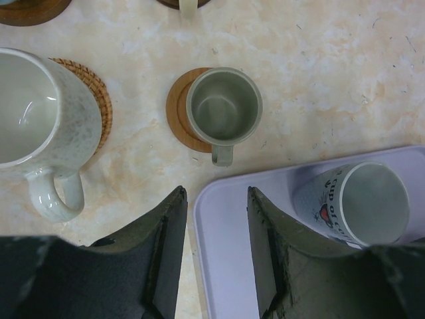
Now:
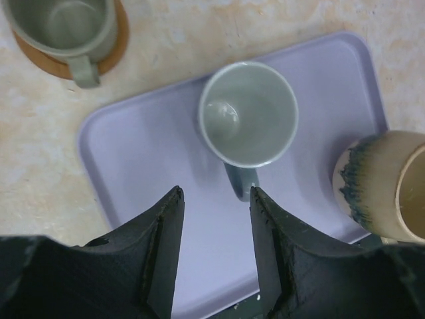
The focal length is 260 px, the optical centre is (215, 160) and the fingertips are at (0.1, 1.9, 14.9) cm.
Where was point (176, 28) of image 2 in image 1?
[285, 122]
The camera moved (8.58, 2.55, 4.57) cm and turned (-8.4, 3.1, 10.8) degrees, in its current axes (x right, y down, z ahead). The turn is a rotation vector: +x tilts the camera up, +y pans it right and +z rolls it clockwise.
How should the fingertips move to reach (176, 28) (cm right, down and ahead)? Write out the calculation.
Match in image 1: (285, 122)
Lens distortion: small
Without the rotation = (285, 122) rotated by (8.4, -3.1, -10.8) degrees = (260, 71)
Parallax in x = 260 - 176 = 84 px
Pixels from centre = 260 - 215 = 45 px
Depth = (focal length × move right - pixels from centre × move ahead) / parallax = (260 × 8.58 - 45 × 4.57) / 84 = (2230.8 - 205.65) / 84 = 2025.15 / 84 = 24.1 cm
Right of the camera ≈ -3.7 cm
Down from the camera ≈ -12.4 cm
From the fingertips = (right, down, depth) - fingertips = (-3.7, -12.4, 24.1) - (0.1, 1.9, 14.9) = (-3.8, -14.3, 9.2) cm
Would the fingertips close on that exact spot? no
